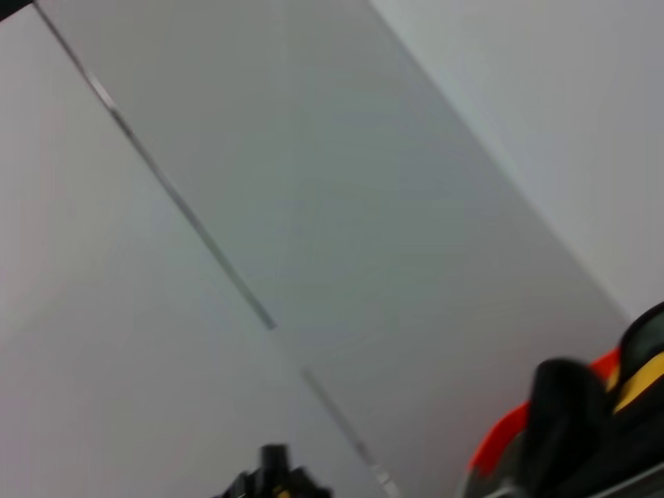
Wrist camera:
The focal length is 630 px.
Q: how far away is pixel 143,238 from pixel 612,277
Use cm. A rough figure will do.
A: Looks like 61 centimetres.
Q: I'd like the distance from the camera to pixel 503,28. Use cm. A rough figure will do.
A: The camera is 74 centimetres from pixel 503,28.
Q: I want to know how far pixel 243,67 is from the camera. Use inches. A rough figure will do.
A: 34 inches, roughly.
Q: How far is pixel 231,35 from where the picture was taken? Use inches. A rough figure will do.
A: 34 inches or so.
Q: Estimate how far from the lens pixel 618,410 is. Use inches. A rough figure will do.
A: Roughly 21 inches from the viewpoint.
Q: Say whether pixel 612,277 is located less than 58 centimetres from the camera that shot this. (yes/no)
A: No.
